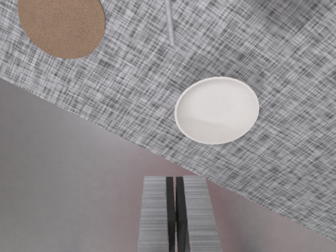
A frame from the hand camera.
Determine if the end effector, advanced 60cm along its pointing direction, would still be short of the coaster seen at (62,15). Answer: No
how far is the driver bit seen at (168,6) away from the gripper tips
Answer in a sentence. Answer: The Euclidean distance from the gripper fingertips to the driver bit seen at (168,6) is 25.5cm.
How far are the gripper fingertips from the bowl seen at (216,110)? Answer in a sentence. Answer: The gap between the jaw tips and the bowl seen at (216,110) is about 30.1cm.
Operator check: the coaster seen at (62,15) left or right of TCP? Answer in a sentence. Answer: The side of the gripper that the coaster seen at (62,15) is on is the left.
